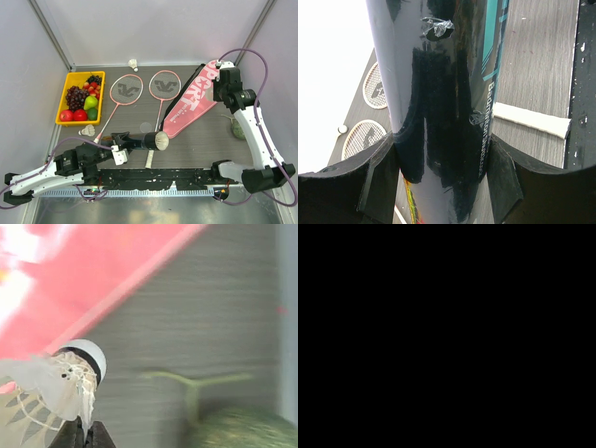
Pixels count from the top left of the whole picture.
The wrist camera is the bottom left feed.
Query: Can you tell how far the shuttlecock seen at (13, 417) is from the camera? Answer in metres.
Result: That's 0.153 m.
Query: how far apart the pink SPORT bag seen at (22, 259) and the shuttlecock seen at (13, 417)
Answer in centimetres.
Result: Roughly 26.2 cm.
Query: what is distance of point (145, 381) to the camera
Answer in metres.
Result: 0.420 m or so.
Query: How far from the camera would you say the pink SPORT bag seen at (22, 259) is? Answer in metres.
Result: I'd say 0.379 m.
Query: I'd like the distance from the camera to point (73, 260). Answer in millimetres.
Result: Somewhere near 396 mm.
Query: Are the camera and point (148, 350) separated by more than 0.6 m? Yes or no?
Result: no
